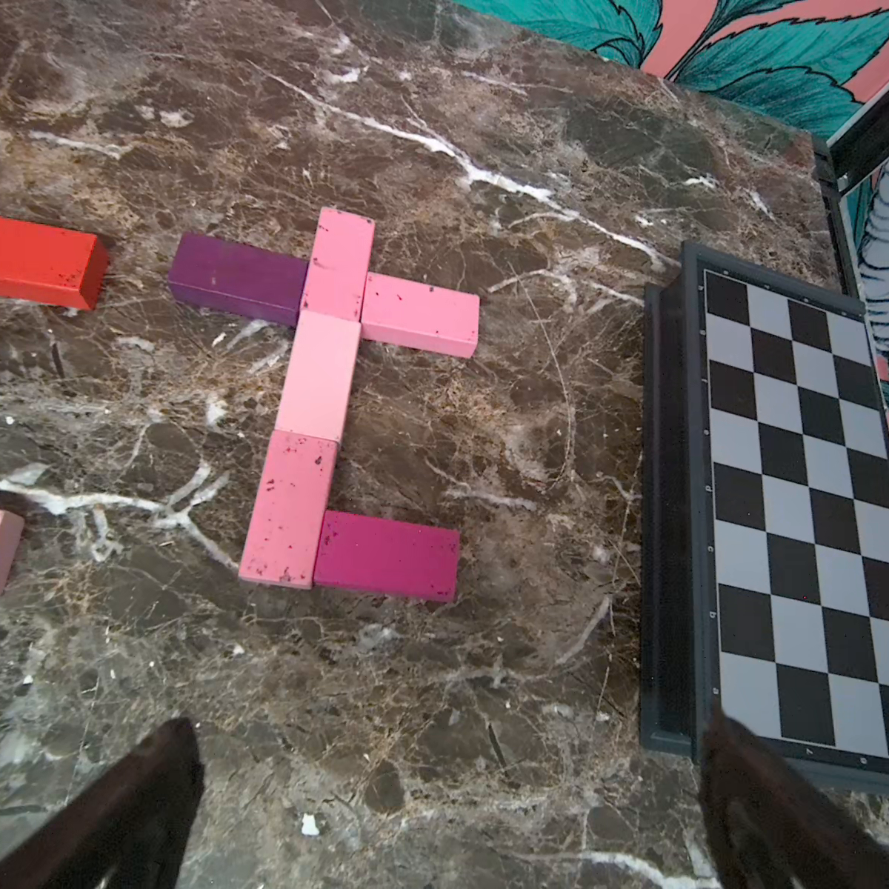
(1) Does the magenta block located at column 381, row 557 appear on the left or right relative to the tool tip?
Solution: left
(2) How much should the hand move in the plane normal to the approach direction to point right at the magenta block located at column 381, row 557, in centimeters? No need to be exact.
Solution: left by 3 cm, down by 4 cm
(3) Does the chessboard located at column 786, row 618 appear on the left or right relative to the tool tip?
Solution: right
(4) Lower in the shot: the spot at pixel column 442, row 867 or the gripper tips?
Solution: the spot at pixel column 442, row 867
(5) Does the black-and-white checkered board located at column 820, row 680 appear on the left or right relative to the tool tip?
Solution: right
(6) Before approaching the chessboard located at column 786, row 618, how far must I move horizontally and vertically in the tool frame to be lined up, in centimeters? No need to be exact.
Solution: right by 15 cm, down by 7 cm
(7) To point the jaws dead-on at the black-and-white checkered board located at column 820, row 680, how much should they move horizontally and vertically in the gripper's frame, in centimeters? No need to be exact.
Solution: right by 16 cm, down by 9 cm
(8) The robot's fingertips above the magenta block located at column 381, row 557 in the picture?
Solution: no
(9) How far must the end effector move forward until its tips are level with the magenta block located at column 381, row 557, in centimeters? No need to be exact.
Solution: 11 cm
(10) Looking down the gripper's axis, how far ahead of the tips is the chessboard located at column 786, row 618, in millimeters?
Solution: 110 mm
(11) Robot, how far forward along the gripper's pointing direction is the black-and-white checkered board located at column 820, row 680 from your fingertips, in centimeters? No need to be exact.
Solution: 10 cm
